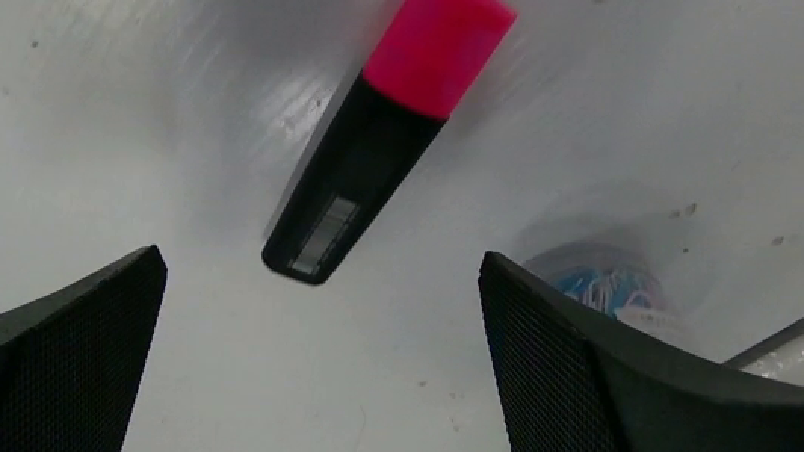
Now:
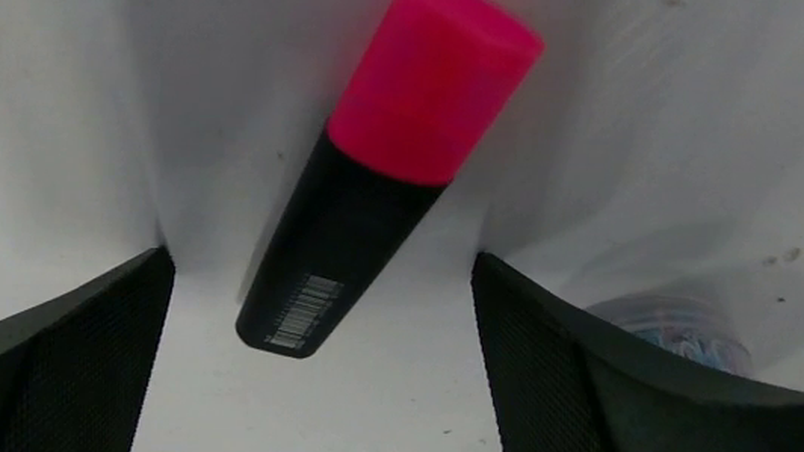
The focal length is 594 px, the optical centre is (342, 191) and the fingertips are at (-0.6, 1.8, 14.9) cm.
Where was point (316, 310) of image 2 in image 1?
[335, 233]
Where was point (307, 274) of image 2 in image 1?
[333, 195]
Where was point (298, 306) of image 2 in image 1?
[321, 228]
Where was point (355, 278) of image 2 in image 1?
[370, 202]
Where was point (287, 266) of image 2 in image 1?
[318, 189]
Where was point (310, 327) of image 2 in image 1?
[327, 251]
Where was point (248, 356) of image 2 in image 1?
[269, 282]
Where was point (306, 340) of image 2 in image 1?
[321, 266]
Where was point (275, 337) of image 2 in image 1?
[297, 261]
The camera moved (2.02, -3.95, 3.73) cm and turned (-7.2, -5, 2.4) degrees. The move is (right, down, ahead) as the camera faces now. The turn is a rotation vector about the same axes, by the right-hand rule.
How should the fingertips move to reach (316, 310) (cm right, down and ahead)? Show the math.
Match in image 1: (335, 233)
Lens distortion: small
Without the rotation = (335, 233) rotated by (7.2, 5, -2.4) degrees = (387, 157)
Parallax in y = 157 − 310 = -153 px
Pixels from centre = 157 − 191 = -34 px
Depth = (focal length × move down − pixels from centre × move ahead) ÷ parallax = (594 × (-3.95) − (-34) × 3.73) ÷ (-153) = (-2346.3 − (-126.82)) ÷ (-153) = -2219.48 ÷ (-153) = 14.5 cm
Right of the camera = (x − centre x) × depth ÷ focal length = (316 − 342) × 14.5 ÷ 594 = -0.6 cm
Down from the camera = (y − centre y) × depth ÷ focal length = (310 − 191) × 14.5 ÷ 594 = 2.9 cm
From the fingertips = (right, down, depth) − fingertips = (-0.6, 2.9, 14.5) − (-0.6, 1.8, 14.9) = (0.0, 1.1, -0.4) cm
Between the fingers? yes
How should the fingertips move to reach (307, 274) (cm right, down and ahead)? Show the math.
Match in image 1: (333, 195)
Lens distortion: small
Without the rotation = (333, 195) rotated by (7.2, 5, -2.4) degrees = (384, 119)
Parallax in y = 119 − 274 = -155 px
Pixels from centre = 119 − 191 = -72 px
Depth = (focal length × move down − pixels from centre × move ahead) ÷ parallax = (594 × (-3.95) − (-72) × 3.73) ÷ (-155) = (-2346.3 − (-268.56)) ÷ (-155) = -2077.74 ÷ (-155) = 13.4 cm
Right of the camera = (x − centre x) × depth ÷ focal length = (307 − 342) × 13.4 ÷ 594 = -0.8 cm
Down from the camera = (y − centre y) × depth ÷ focal length = (274 − 191) × 13.4 ÷ 594 = 1.9 cm
From the fingertips = (right, down, depth) − fingertips = (-0.8, 1.9, 13.4) − (-0.6, 1.8, 14.9) = (-0.2, 0.1, -1.5) cm
Between the fingers? maybe
